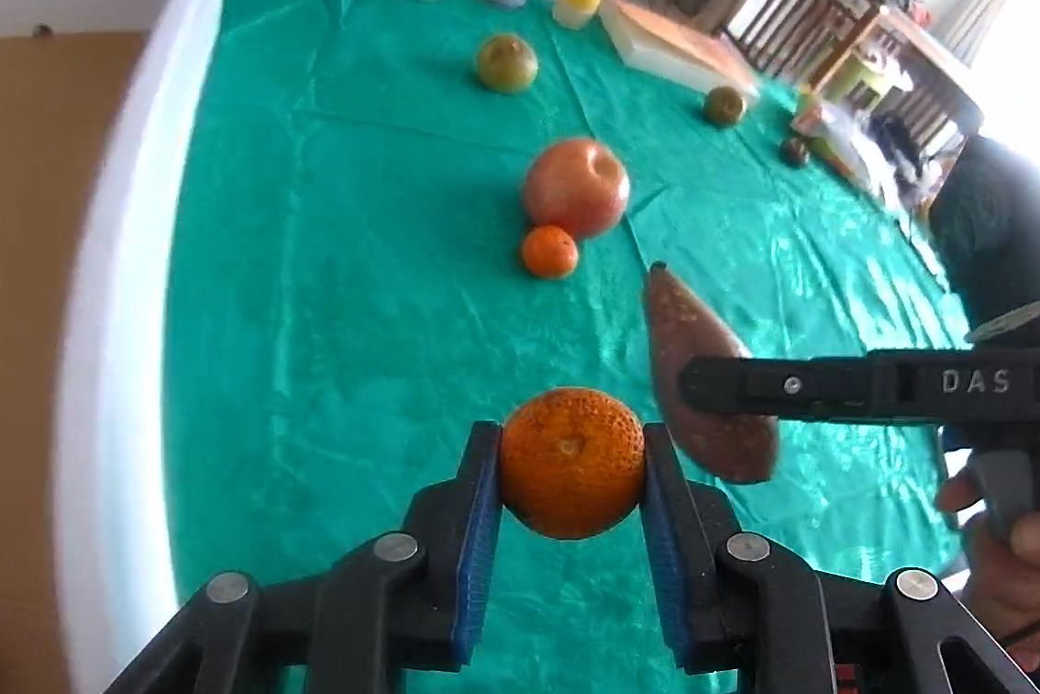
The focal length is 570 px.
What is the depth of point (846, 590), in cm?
7.4
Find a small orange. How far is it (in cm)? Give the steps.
Position in the image: (570, 446)
Endpoints: (572, 387), (572, 539)
Apparent size = 539 − 387 = 152 px
Actual size ≈ 3.3 cm
Distance = focal length × actual size / apparent size = 570 × 3.3 / 152 = 12.4 cm
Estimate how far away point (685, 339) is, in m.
0.211
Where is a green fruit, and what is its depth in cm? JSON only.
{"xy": [504, 61], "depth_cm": 42.6}
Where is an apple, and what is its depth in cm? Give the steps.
Position in the image: (575, 184)
Endpoints: (528, 171), (627, 202)
Apparent size = √((627 − 528)² + (202 − 171)²) = 104 px
Actual size ≈ 6.6 cm
Distance = focal length × actual size / apparent size = 570 × 6.6 / 104 = 36.2 cm
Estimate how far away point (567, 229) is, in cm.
35.7
